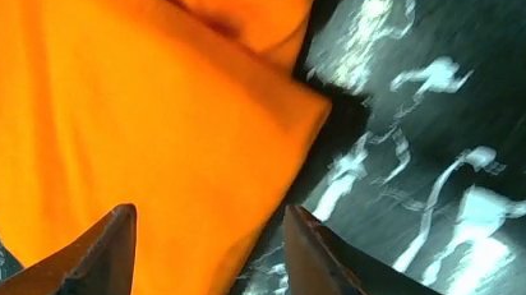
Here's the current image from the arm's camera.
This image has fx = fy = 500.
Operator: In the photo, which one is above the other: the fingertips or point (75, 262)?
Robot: the fingertips
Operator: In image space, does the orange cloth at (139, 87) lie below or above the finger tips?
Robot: above
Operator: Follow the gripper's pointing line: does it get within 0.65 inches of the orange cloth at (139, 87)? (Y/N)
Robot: N
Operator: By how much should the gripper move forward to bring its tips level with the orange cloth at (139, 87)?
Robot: 76 millimeters
